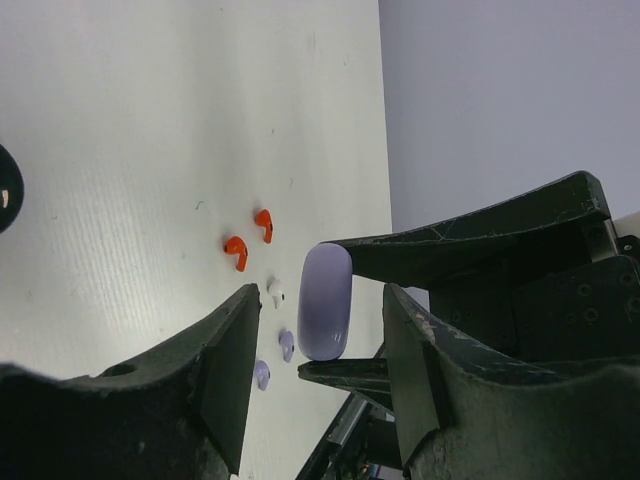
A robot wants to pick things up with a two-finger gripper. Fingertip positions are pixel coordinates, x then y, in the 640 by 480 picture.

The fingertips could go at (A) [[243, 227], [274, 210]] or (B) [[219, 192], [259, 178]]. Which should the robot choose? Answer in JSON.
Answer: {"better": "A", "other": "misses"}

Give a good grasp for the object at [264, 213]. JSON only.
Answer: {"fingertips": [[244, 238], [277, 219]]}

